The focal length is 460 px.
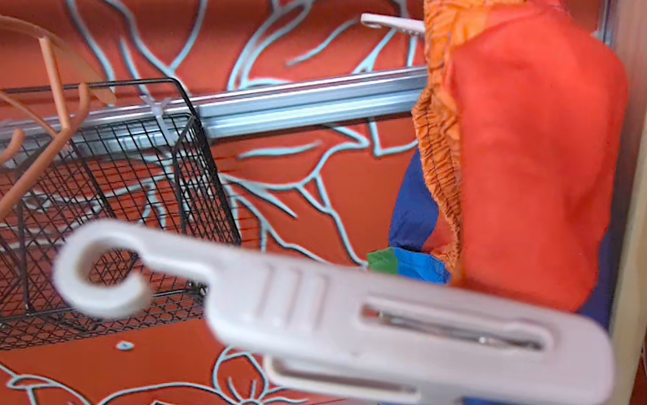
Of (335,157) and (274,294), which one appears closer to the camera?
(274,294)

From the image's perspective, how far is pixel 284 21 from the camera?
0.443 m

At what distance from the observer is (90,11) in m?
0.456

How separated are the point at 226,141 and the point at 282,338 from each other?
442mm

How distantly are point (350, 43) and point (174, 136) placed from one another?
0.178 meters

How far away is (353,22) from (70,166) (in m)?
0.298

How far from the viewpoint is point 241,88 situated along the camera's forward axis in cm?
47.2

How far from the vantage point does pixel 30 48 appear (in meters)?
0.475

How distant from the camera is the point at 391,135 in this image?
0.480 meters

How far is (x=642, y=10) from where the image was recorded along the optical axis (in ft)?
0.476

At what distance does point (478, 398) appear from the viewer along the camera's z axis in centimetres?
6.8

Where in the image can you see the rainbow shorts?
(526, 153)

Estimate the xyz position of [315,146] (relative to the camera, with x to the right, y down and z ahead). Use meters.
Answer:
(-0.003, -0.050, 0.493)

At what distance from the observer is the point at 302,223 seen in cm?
53.5

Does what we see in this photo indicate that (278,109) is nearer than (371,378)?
No

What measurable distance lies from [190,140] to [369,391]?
418 mm

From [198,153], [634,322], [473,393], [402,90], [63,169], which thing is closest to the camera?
[473,393]

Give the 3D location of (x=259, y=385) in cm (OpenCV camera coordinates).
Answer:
(-8.7, 23.9, 65.6)
